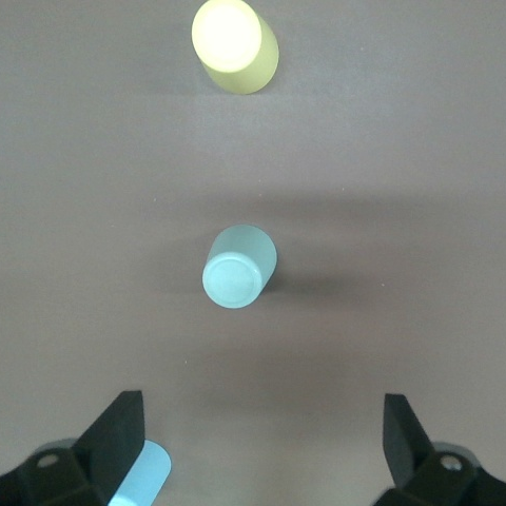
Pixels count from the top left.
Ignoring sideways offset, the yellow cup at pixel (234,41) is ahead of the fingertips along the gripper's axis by 0.187 m.
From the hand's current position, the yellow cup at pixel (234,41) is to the left.
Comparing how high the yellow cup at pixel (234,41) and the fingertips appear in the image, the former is higher.
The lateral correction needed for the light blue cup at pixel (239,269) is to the left.
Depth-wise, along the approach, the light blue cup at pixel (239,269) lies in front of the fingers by 0.221 m.
